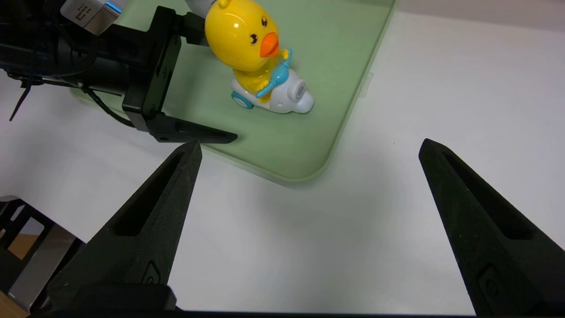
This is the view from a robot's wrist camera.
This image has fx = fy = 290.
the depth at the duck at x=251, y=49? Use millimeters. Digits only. 224
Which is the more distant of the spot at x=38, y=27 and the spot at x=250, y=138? spot at x=250, y=138
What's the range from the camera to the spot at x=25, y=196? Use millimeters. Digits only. 354
